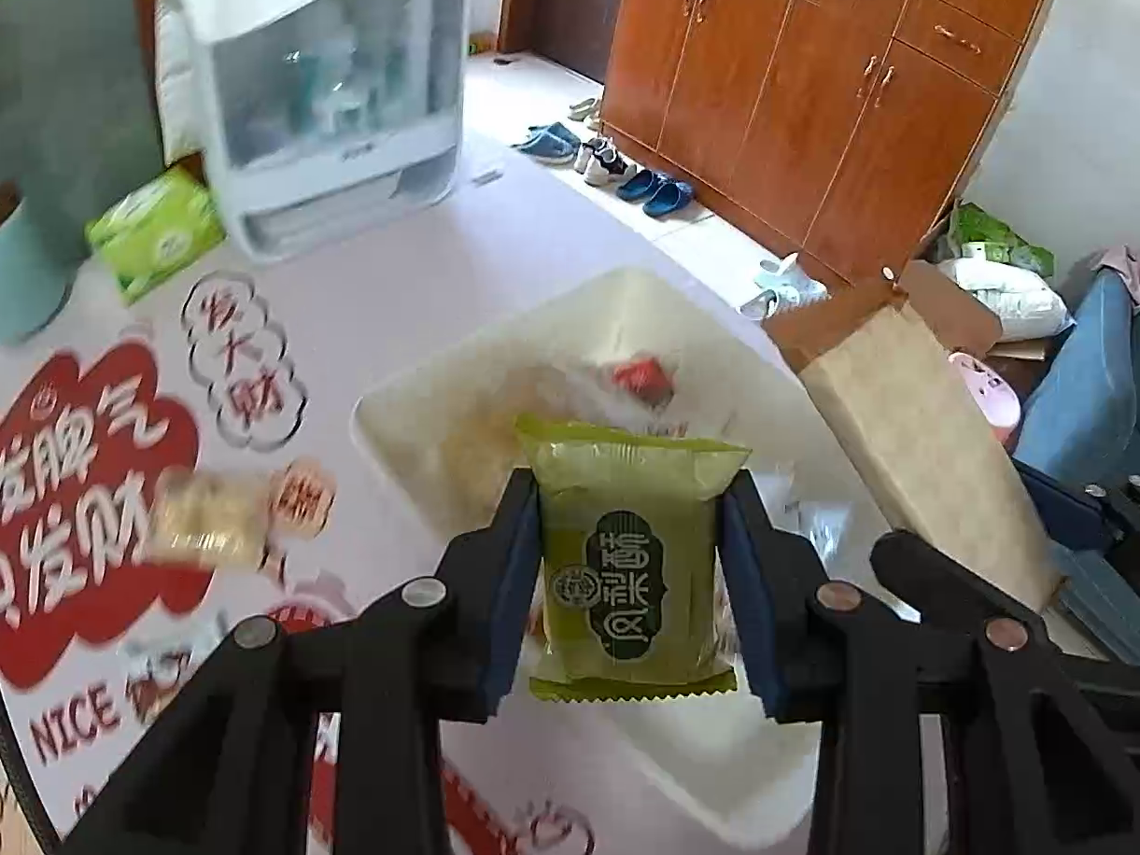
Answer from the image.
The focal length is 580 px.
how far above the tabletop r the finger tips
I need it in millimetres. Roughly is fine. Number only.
215
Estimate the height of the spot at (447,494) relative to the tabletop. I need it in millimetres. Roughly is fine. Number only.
29
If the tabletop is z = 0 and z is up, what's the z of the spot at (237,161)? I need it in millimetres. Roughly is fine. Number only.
117
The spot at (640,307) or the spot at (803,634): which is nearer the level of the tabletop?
spot at (640,307)
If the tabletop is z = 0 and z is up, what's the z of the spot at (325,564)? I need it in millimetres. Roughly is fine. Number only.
0
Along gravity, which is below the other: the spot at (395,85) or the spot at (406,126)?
spot at (406,126)
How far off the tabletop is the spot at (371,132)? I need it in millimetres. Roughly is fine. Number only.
108
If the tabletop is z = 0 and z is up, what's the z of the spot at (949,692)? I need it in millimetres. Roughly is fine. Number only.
266
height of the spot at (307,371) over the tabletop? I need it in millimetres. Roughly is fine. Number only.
0
